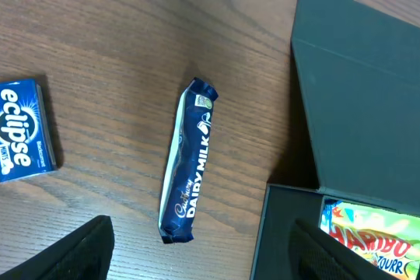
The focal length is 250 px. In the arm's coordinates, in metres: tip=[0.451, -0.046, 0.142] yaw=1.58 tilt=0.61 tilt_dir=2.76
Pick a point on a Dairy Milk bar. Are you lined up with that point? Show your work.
Dairy Milk bar: at (190, 158)
Going straight down, the gripper lands at: (156, 190)
Error right in the image ≈ 0.026 m
Error up in the image ≈ 0.031 m
Image right, in the arm's axes = (cos(yaw), sin(yaw)) = (cos(1.58), sin(1.58)) = (-0.009, 1.000)
Image up, in the arm's axes = (-sin(yaw), cos(yaw)) = (-1.000, -0.009)
Move = error right · image right + error up · image up = 0.026 · (-0.009, 1.000) + 0.031 · (-1.000, -0.009) = (-0.031, 0.026) m
Goal = tip + move = (0.451, -0.046) + (-0.031, 0.026) = (0.420, -0.020) m
Distance to move = √((-0.031)² + 0.026²) = 0.040 m
Lined up (within 0.02 m)? 0.040 ≥ 0.02, so no
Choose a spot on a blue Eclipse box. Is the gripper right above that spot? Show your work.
Blue Eclipse box: at (17, 128)
Going straight down, the gripper lands at: (156, 190)
Error right in the image ≈ -0.112 m
Error up in the image ≈ 0.051 m
Image right, in the arm's axes = (cos(yaw), sin(yaw)) = (cos(1.58), sin(1.58)) = (-0.009, 1.000)
Image up, in the arm's axes = (-sin(yaw), cos(yaw)) = (-1.000, -0.009)
Move = error right · image right + error up · image up = -0.112 · (-0.009, 1.000) + 0.051 · (-1.000, -0.009) = (-0.050, -0.112) m
Goal = tip + move = (0.451, -0.046) + (-0.050, -0.112) = (0.401, -0.158) m
Distance to move = √((-0.050)² + (-0.112)²) = 0.123 m
Lined up (within 0.02 m)? 0.123 ≥ 0.02, so no
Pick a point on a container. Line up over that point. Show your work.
Container: at (368, 101)
Going straight down, the gripper lands at: (156, 190)
Error right in the image ≈ 0.217 m
Error up in the image ≈ 0.095 m
Image right, in the arm's axes = (cos(yaw), sin(yaw)) = (cos(1.58), sin(1.58)) = (-0.009, 1.000)
Image up, in the arm's axes = (-sin(yaw), cos(yaw)) = (-1.000, -0.009)
Move = error right · image right + error up · image up = 0.217 · (-0.009, 1.000) + 0.095 · (-1.000, -0.009) = (-0.097, 0.216) m
Goal = tip + move = (0.451, -0.046) + (-0.097, 0.216) = (0.354, 0.170) m
Distance to move = √((-0.097)² + 0.216²) = 0.237 m
Lined up before the move (within 0.02 m)? 0.237 ≥ 0.02, so no
